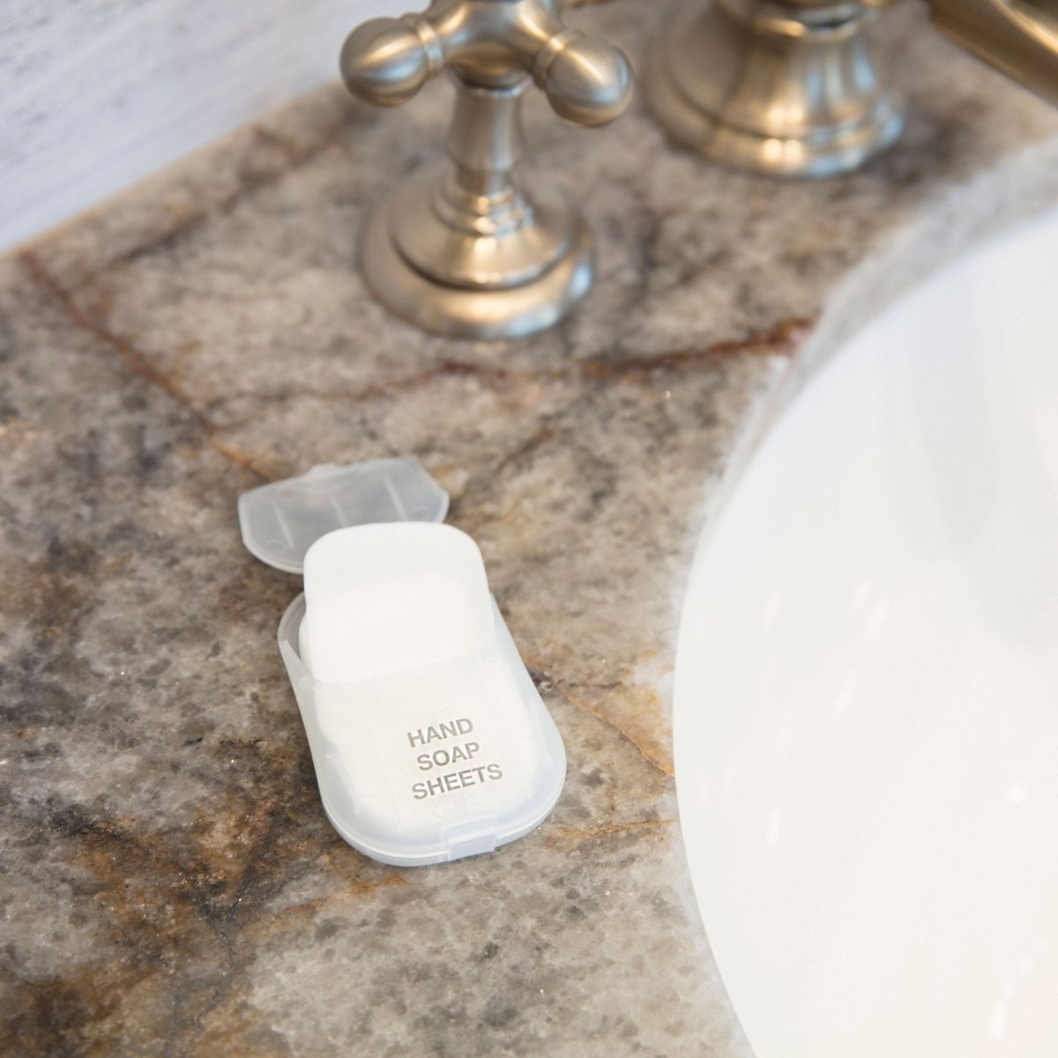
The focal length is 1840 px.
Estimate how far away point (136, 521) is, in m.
0.390
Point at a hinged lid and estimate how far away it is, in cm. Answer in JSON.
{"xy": [334, 506], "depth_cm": 38.7}
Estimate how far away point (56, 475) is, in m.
0.395
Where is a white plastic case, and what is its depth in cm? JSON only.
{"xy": [414, 695], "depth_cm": 35.1}
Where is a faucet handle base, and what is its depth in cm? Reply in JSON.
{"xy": [474, 301], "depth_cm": 42.7}
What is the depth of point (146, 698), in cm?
36.3
